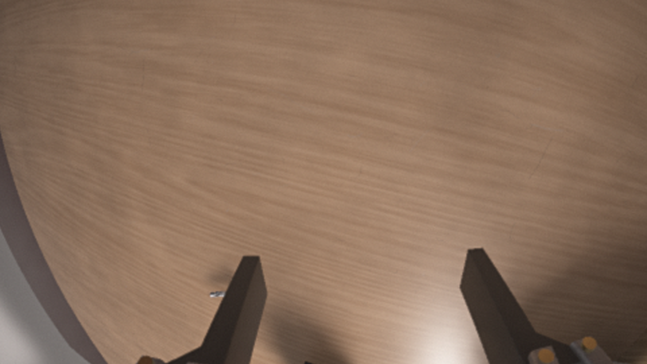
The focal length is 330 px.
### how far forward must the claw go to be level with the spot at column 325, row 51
3.9 cm

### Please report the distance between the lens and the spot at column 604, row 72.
9.5 cm

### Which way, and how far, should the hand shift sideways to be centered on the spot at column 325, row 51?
Left by 1.5 cm

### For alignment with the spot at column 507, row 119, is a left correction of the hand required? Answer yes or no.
No

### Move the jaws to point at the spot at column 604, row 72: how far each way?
Right by 9.4 cm and up by 8.0 cm

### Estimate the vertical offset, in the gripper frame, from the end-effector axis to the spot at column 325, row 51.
Up by 7.6 cm

